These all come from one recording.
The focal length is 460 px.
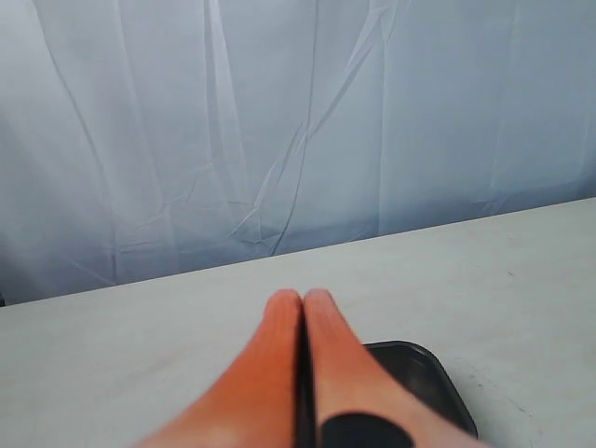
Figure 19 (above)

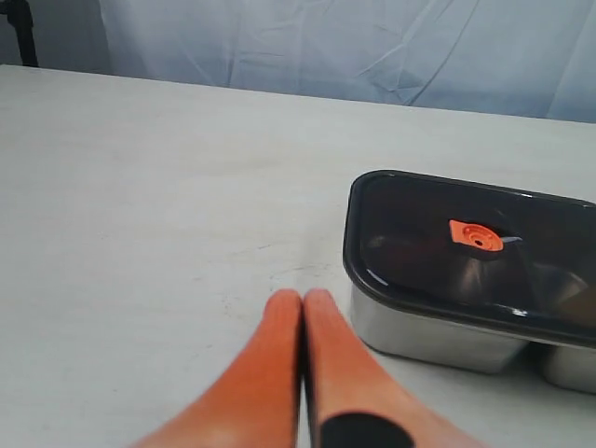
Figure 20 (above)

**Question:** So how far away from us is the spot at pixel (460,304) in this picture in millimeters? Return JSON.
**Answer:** {"value_mm": 258}

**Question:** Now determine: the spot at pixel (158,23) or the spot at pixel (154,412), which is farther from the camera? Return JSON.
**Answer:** {"value": "spot at pixel (158,23)"}

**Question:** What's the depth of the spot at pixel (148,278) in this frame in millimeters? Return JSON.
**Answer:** {"value_mm": 350}

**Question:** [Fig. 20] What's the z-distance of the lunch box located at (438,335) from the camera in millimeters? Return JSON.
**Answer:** {"value_mm": 278}

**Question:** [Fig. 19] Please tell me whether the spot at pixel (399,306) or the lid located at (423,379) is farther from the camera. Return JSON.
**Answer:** {"value": "spot at pixel (399,306)"}

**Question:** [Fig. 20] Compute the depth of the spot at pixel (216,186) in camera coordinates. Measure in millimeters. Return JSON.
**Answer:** {"value_mm": 456}

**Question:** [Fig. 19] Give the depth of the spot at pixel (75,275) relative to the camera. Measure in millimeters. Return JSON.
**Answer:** {"value_mm": 808}

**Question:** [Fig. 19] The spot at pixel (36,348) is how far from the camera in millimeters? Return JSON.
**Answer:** {"value_mm": 632}

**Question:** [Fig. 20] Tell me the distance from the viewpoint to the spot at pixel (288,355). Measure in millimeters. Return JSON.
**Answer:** {"value_mm": 84}

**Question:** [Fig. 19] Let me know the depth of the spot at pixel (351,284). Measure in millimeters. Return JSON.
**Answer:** {"value_mm": 733}

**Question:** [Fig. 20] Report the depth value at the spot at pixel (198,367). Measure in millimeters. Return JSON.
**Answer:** {"value_mm": 293}

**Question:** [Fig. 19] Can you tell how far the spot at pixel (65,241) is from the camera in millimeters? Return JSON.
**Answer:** {"value_mm": 775}

